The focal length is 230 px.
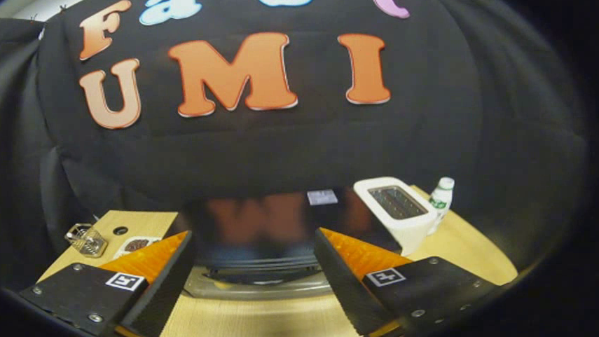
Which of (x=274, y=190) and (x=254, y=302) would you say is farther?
(x=274, y=190)

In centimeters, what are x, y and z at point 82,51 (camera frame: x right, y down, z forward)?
(-84.9, -54.9, 47.8)

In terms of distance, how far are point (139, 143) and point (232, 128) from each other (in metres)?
0.373

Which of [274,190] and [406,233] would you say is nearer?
[406,233]

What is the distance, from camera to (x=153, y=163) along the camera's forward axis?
2.402ft

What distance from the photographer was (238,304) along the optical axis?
34.9cm

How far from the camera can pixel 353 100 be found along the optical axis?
0.716 meters

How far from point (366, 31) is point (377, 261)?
796 millimetres

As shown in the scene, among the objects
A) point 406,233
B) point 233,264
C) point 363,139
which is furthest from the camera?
point 363,139

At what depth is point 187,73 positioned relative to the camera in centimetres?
61.0

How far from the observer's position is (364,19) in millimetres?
604

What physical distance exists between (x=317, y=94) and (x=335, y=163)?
0.276 metres

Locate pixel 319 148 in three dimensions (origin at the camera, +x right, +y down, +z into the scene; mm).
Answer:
(68, -77, 770)

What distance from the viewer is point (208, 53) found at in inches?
23.29

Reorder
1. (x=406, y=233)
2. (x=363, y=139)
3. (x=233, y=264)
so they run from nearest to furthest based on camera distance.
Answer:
(x=233, y=264), (x=406, y=233), (x=363, y=139)

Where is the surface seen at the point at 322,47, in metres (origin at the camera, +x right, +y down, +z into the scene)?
(0.093, -0.434, 0.632)

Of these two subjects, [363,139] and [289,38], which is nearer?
[289,38]

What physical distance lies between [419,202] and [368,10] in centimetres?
71.6

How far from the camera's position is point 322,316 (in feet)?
1.089

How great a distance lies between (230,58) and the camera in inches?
24.03

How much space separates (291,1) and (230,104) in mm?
456

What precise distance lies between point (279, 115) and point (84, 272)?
2.298ft

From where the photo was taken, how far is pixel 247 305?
1.151ft
